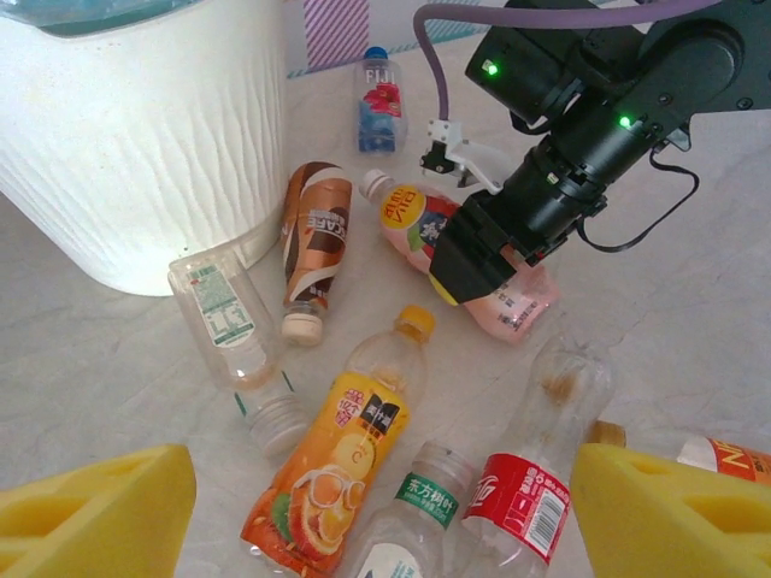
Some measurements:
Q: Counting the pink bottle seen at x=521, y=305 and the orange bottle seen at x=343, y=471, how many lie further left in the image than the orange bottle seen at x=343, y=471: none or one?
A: none
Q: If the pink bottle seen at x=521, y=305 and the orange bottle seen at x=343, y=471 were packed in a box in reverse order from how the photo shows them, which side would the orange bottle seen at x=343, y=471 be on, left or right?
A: right
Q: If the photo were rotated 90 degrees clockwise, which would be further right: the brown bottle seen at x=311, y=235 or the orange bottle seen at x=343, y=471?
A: the brown bottle
